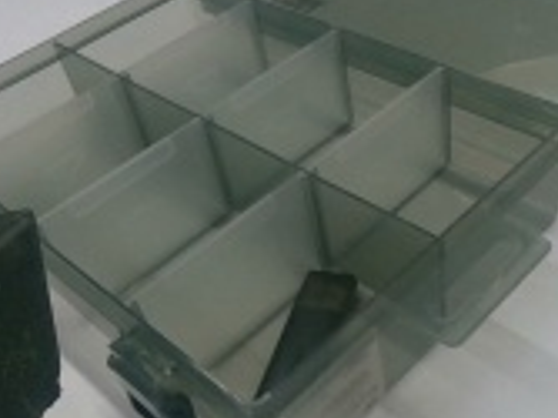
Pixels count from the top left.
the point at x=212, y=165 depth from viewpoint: 0.249 metres
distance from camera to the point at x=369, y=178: 0.230 metres
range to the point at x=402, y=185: 0.244 metres
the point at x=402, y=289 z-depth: 0.170 metres
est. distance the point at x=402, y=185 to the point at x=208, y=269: 0.081 metres
